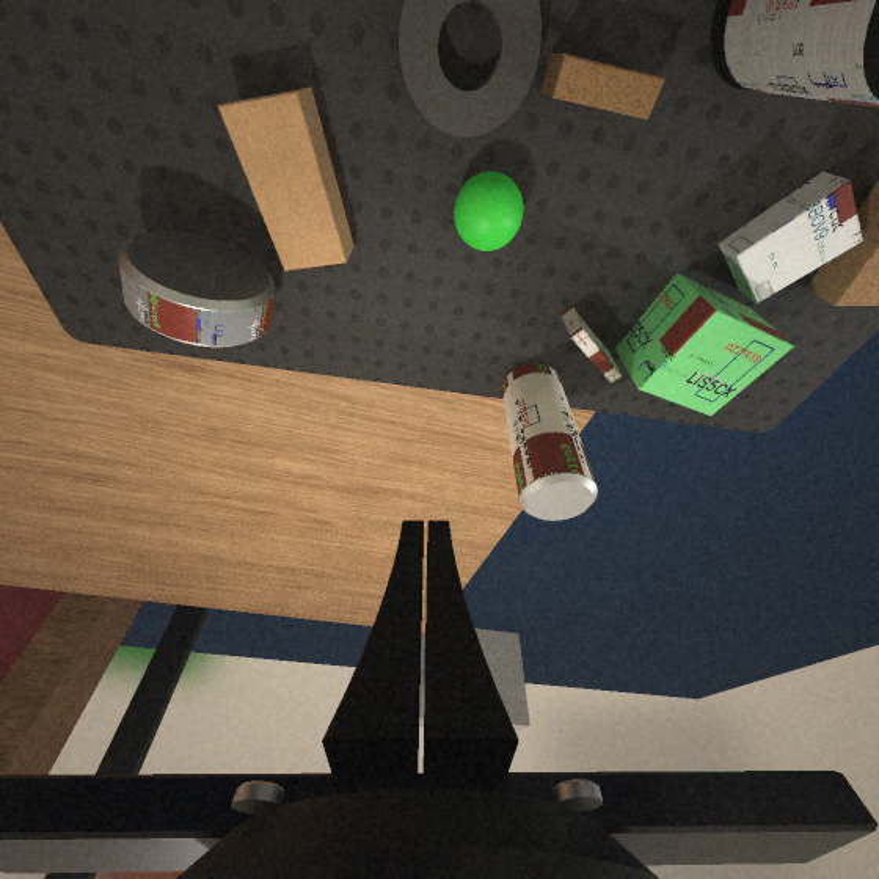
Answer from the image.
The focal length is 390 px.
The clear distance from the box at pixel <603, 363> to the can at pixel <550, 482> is 3.3 cm.
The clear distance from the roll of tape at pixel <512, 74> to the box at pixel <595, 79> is 0.8 cm.
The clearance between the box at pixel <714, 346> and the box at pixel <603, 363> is 0.5 cm.
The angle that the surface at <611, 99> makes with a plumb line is 89 deg.
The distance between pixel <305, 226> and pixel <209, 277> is 6.7 cm.
